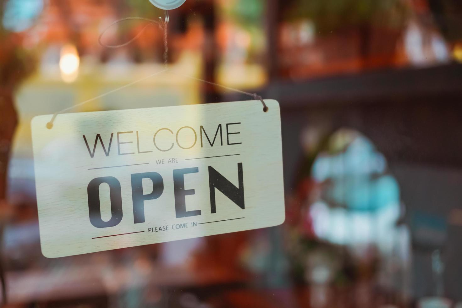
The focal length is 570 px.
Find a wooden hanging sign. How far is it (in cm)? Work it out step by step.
Pixel: (157, 176)
Edges: (37, 190), (281, 159)
Size in pixels = √((281 - 37)² + (190 - 159)²) = 246 px
Physical size ≈ 24.5 cm
Distance from the camera = focal length · physical size / size in pixels = 570 · 24.5 / 246 = 56.8 cm
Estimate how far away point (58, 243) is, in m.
0.545
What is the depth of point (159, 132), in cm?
57.2
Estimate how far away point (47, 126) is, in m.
0.539
